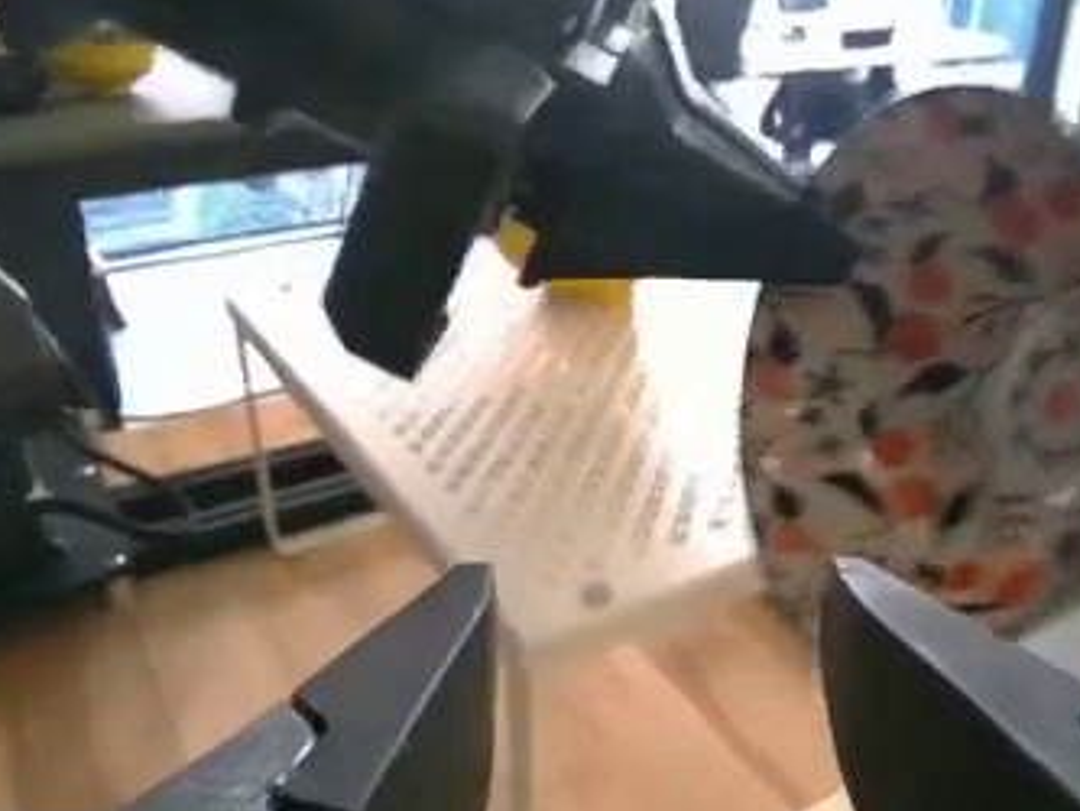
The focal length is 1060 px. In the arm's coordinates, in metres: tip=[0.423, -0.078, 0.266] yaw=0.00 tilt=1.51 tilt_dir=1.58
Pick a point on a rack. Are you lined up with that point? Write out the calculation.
Rack: at (552, 472)
Where the gripper would land, going straight down: below the image
Offset right in the image ≈ -0.023 m
Offset up in the image ≈ 0.240 m
Image right, in the arm's axes = (cos(yaw), sin(yaw)) = (cos(0.00), sin(0.00)) = (1.000, 0.000)
Image up, in the arm's axes = (-sin(yaw), cos(yaw)) = (0.000, 1.000)
Move = offset right × image right + offset up × image up = -0.023 × (1.000, 0.000) + 0.240 × (0.000, 1.000) = (-0.023, 0.240) m
Goal = tip + move = (0.423, -0.078) + (-0.023, 0.240) = (0.400, 0.162) m
Length of the move = √((-0.023)² + 0.240²) = 0.241 m
Lined up (within 0.02 m)? 0.241 ≥ 0.02, so no
